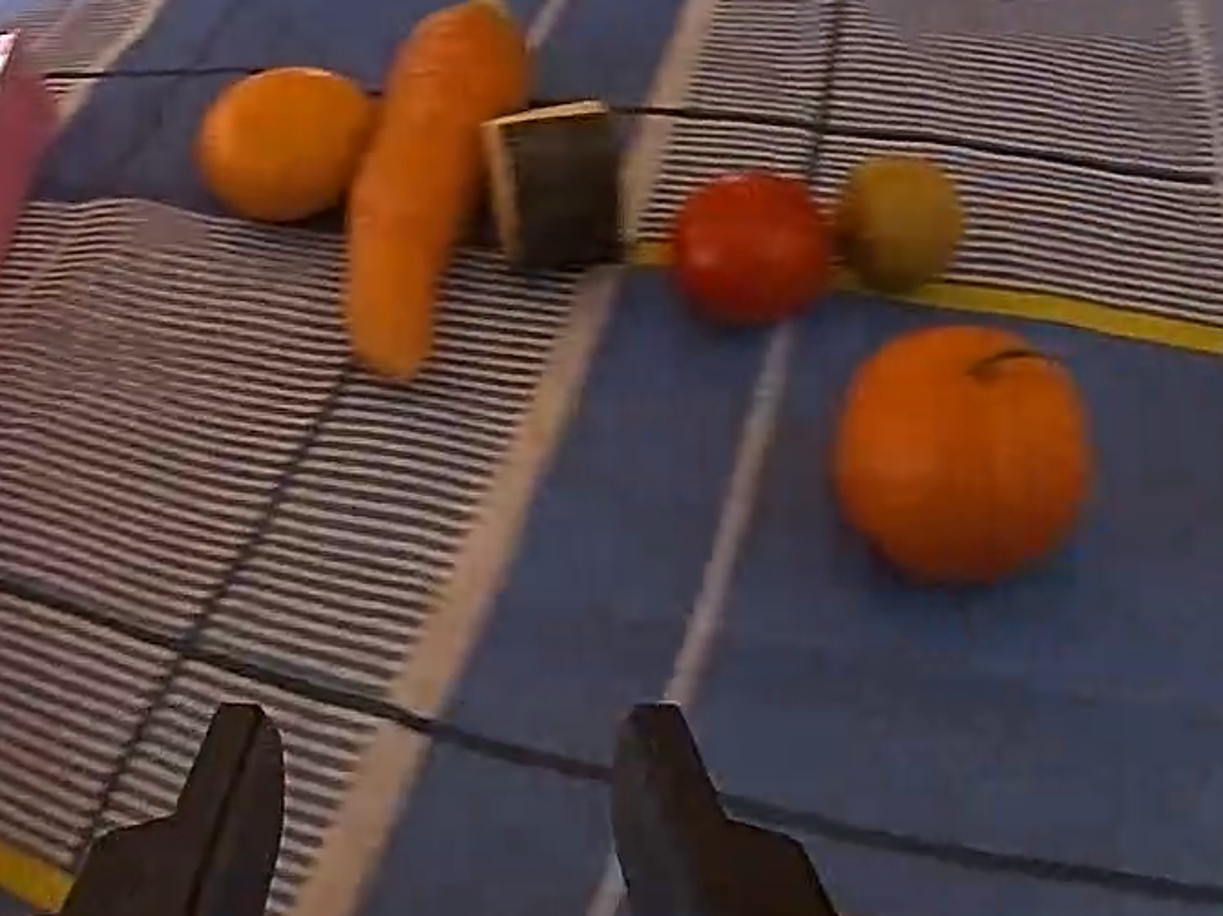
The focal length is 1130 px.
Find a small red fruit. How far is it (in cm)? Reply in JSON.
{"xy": [747, 236], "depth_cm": 19.5}
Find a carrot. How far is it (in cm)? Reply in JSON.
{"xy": [464, 62], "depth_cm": 23.9}
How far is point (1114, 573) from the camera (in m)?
0.158
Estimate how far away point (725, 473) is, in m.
0.188
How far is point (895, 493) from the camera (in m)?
0.154
